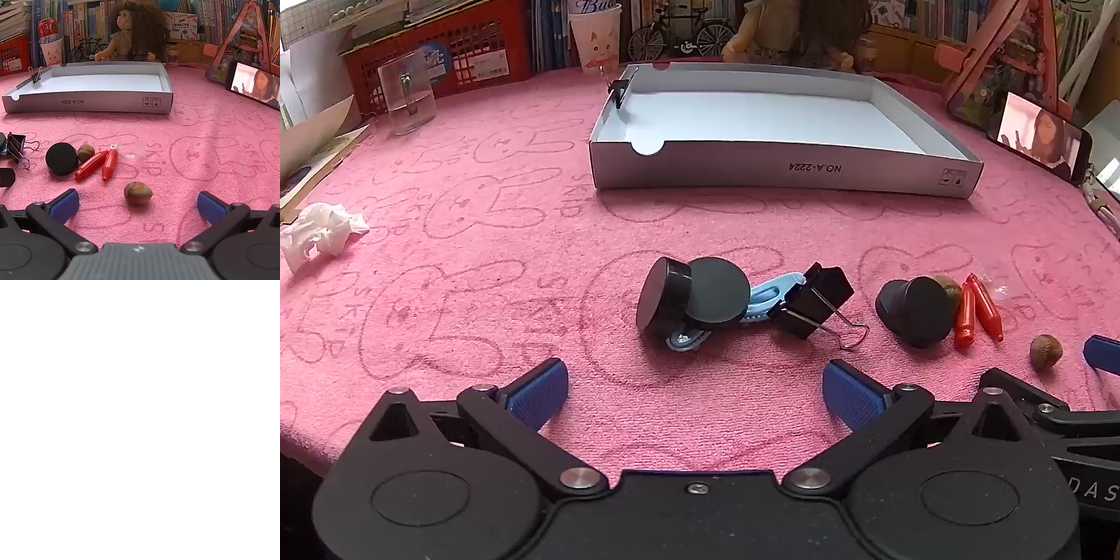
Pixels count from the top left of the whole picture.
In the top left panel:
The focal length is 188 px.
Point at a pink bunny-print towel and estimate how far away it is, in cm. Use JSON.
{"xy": [216, 150], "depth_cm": 21.4}
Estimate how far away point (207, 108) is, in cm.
31.1
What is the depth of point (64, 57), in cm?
59.0
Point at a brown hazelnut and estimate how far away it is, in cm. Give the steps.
Position in the image: (138, 193)
Opposite edges: (123, 193), (152, 193)
Apparent size = 152 - 123 = 29 px
Actual size: about 2.3 cm
Distance = focal length * actual size / apparent size = 188 * 2.3 / 29 = 14.9 cm
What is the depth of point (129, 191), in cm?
14.7
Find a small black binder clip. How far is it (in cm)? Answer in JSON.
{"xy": [36, 74], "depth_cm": 37.1}
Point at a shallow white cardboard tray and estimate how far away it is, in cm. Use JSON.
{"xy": [89, 102], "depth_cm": 27.0}
